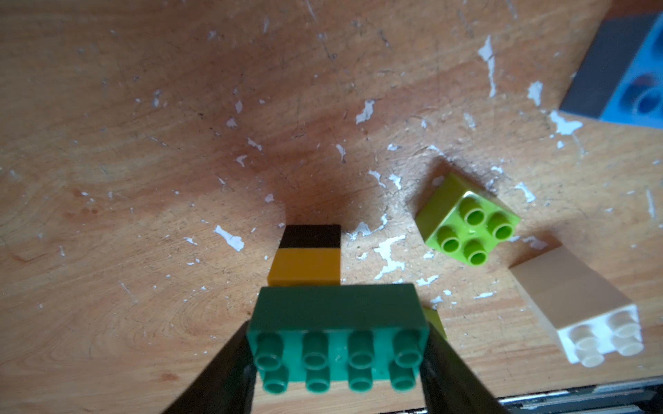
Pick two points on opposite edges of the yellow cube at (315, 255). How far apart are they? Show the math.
Physical size ≈ 3.2 cm
Opposite edges: (275, 255), (340, 255)
Size in pixels = 340 - 275 = 65 px
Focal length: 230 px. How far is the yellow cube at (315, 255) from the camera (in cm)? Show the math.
Distance from the camera = focal length × physical size / size in pixels = 230 × 3.2 / 65 = 11.3 cm
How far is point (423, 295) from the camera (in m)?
0.157
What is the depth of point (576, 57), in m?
0.093
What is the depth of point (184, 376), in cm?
21.1
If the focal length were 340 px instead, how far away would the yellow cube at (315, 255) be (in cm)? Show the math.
Distance from the camera = focal length × physical size / size in pixels = 340 × 3.2 / 65 = 16.7 cm
